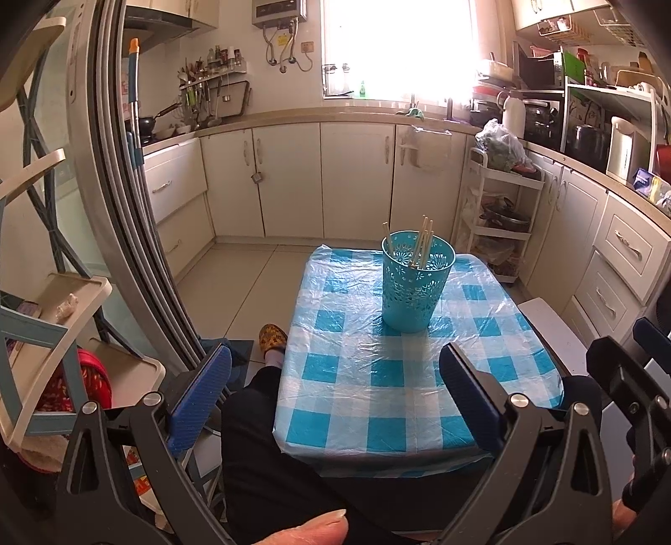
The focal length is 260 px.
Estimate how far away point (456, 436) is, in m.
0.290
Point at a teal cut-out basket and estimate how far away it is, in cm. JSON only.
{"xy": [411, 292], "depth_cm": 40.6}
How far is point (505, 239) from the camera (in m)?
1.145
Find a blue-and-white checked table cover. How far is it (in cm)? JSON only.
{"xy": [364, 402], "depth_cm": 35.8}
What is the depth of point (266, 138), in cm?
118.7
